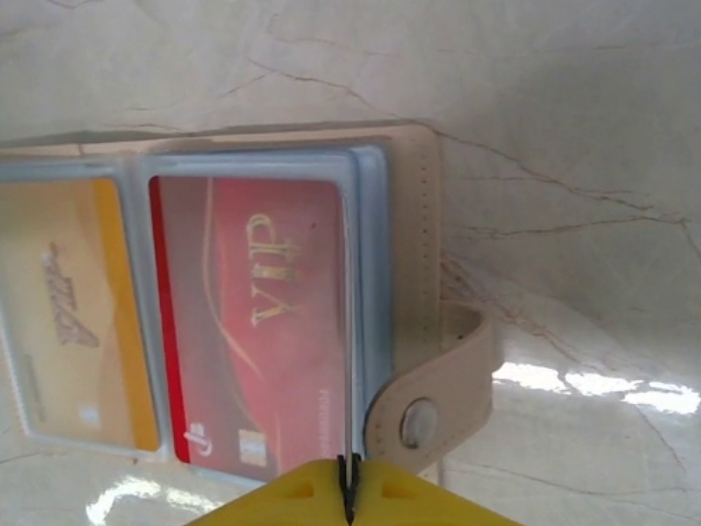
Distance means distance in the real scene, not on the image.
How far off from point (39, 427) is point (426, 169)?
16.4cm

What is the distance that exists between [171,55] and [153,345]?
8.1 cm

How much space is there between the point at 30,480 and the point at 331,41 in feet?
0.67

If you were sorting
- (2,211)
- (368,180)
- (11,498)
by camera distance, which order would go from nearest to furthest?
(368,180), (2,211), (11,498)

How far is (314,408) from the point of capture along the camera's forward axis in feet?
0.47

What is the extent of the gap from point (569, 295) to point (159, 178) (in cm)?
10.6

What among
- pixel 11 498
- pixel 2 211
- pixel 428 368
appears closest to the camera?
pixel 428 368

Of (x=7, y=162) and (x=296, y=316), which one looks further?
(x=7, y=162)

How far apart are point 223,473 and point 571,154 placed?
0.13m

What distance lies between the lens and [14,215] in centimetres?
16.8

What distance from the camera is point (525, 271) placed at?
128 millimetres

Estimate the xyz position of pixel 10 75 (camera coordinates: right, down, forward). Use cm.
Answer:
(-10.3, -5.7, 16.6)

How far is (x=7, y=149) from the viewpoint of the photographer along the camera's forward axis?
17.4 centimetres

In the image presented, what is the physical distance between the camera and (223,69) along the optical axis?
14.1cm

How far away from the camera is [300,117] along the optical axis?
0.14 meters

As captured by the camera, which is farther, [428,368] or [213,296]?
[213,296]

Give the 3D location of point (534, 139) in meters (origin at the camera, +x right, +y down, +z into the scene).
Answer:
(0.040, -0.026, 0.120)

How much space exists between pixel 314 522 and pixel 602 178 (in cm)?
9.1

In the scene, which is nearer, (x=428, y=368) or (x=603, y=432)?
(x=428, y=368)

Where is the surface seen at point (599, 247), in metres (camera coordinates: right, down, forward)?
(0.054, -0.003, 0.121)

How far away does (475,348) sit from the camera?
0.392 feet

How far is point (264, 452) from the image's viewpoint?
0.15 metres

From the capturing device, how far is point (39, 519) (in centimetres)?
21.8
